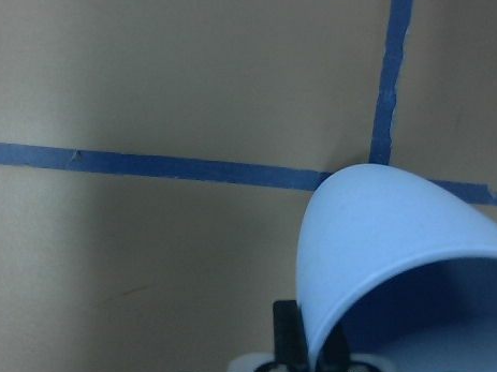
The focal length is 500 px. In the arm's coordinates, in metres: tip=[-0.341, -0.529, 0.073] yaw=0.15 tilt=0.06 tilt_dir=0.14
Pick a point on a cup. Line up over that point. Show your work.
Cup: at (430, 288)
Where the gripper would land: (281, 256)
Offset right in the picture ≈ 0.058 m
Offset up in the picture ≈ -0.003 m
Picture right, in the arm's axes = (cos(yaw), sin(yaw)) = (cos(0.15), sin(0.15)) = (0.989, 0.149)
Picture up, in the arm's axes = (-sin(yaw), cos(yaw)) = (-0.149, 0.989)
Move = offset right × picture right + offset up × picture up = 0.058 × (0.989, 0.149) + (-0.003) × (-0.149, 0.989) = (0.058, 0.006) m
Target = tip + move = (-0.341, -0.529) + (0.058, 0.006) = (-0.283, -0.523) m
Length of the move = √(0.058² + 0.006²) = 0.058 m
Lined up already (within 0.02 m)? 0.058 ≥ 0.02, so no
